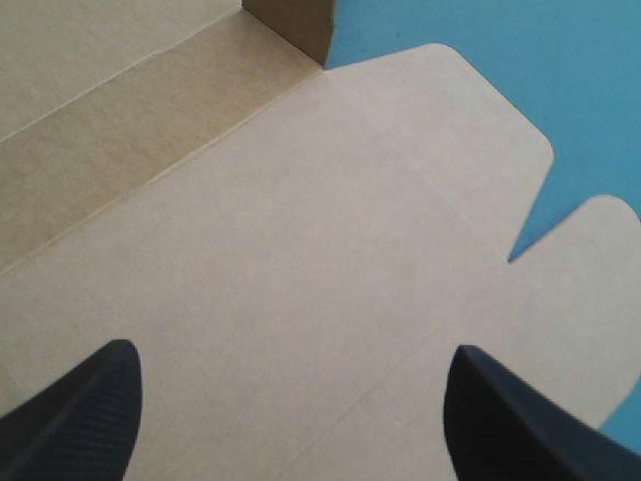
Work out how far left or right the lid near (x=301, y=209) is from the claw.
7 mm to the right.
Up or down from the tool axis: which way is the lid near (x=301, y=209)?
Down.
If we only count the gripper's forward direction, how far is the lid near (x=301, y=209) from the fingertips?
247 mm.
